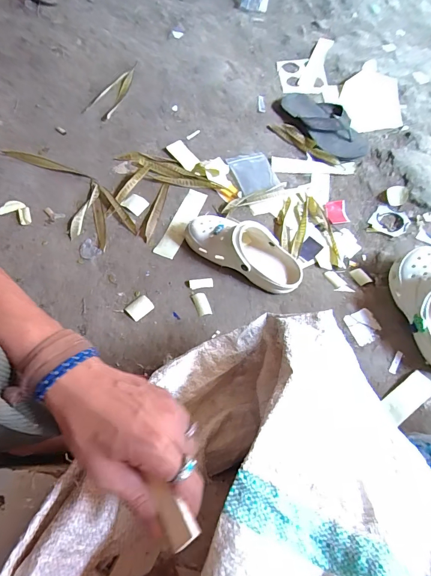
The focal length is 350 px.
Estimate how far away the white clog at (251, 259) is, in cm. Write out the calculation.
Edges: (189, 221), (301, 282)
Physical size ≈ 24.6 cm
Size in the image = √((301 − 189)² + (282 − 221)²) = 128 px
Depth = focal length × physical size ÷ size in the image = 350 × 24.6 ÷ 128 = 67.3 cm
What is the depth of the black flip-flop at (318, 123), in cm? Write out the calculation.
Edges: (292, 93), (358, 159)
Physical size ≈ 23.8 cm
Size in the image = √((358 − 292)² + (159 − 93)²) = 93 px
Depth = focal length × physical size ÷ size in the image = 350 × 23.8 ÷ 93 = 89.6 cm
